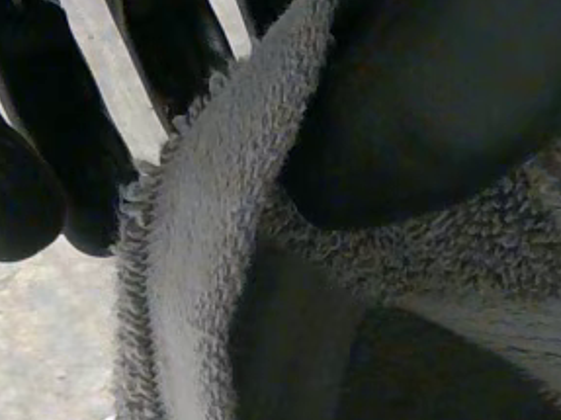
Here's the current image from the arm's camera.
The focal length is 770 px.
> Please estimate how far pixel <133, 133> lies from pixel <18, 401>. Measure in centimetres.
23.7
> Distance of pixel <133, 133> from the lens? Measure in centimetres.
63.0
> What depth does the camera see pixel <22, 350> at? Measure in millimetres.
599
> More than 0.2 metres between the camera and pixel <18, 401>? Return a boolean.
true
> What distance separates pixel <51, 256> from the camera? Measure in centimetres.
60.6
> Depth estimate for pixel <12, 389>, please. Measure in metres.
0.596
